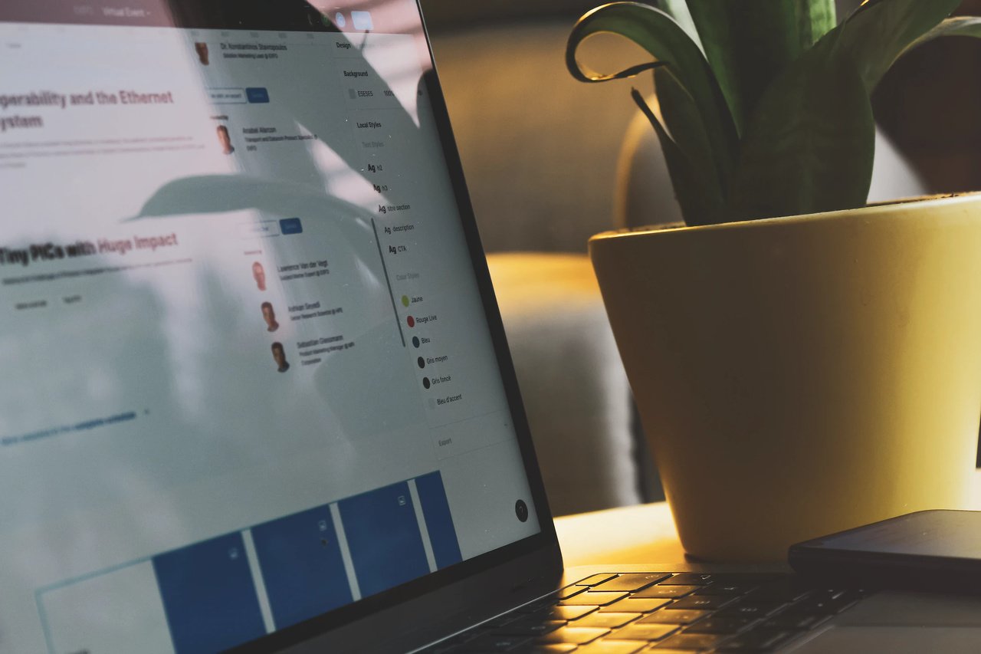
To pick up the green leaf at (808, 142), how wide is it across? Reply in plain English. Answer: About 0.047 metres, judging by the image.
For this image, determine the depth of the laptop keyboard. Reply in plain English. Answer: Close to 0.523 metres.
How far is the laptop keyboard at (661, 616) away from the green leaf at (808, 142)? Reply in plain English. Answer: About 0.187 metres.
